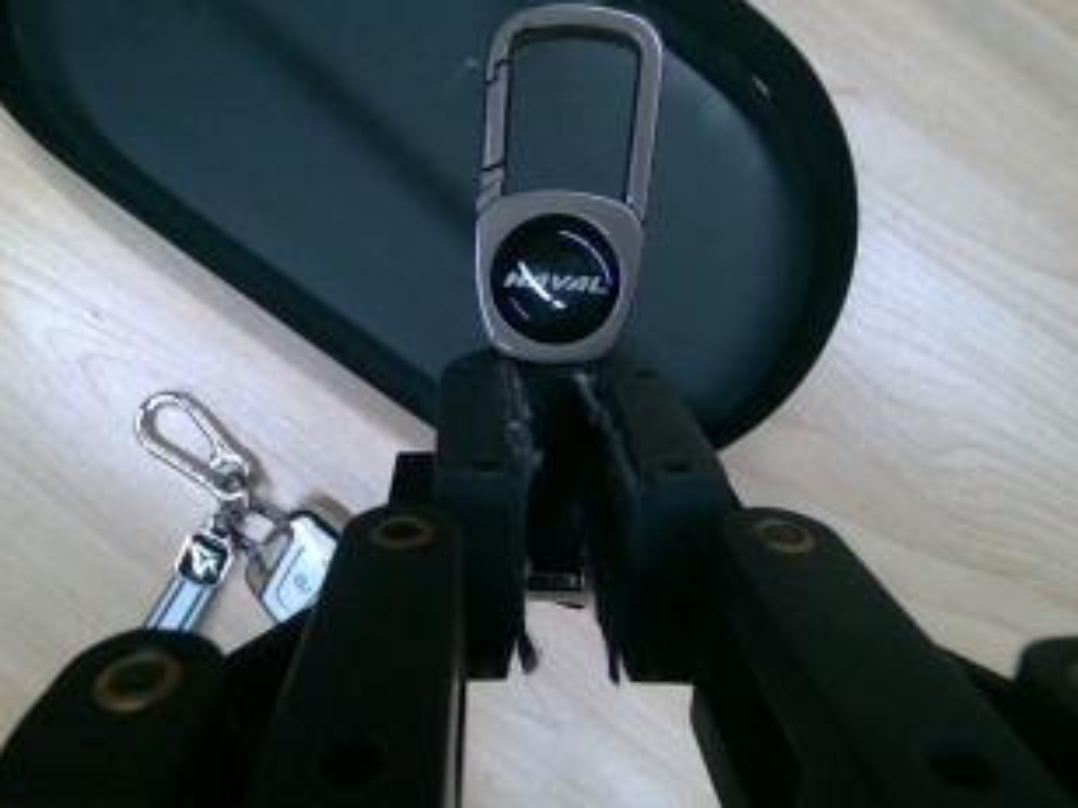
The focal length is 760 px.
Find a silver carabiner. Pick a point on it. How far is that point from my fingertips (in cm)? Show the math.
Where the fingertips would meet: at (545, 432), depth ≈ 11.2 cm
Silver carabiner: at (222, 470), depth ≈ 26.0 cm
Forward = object depth - fingertip depth = 26.0 - 11.2 = 14.8 cm
Right of the fingertips ≈ -9.9 cm
Down from the fingertips ≈ 2.2 cm
Straight-line distance = √(forward² + right² + down²) = √(14.8² + (-9.9)² + 2.2²) = 17.9 cm
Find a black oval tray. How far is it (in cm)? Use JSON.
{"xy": [253, 99], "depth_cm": 25.3}
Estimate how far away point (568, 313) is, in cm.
9.5
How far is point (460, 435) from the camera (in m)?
0.08
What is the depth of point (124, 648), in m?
0.06
